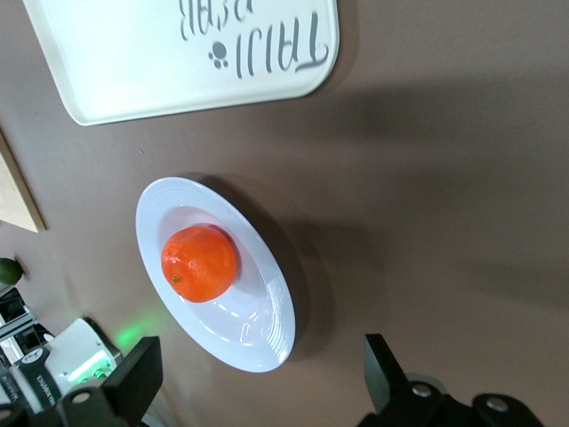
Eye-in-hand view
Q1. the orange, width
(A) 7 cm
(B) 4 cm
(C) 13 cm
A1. (A)

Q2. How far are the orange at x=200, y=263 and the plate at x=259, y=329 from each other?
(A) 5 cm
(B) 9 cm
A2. (B)

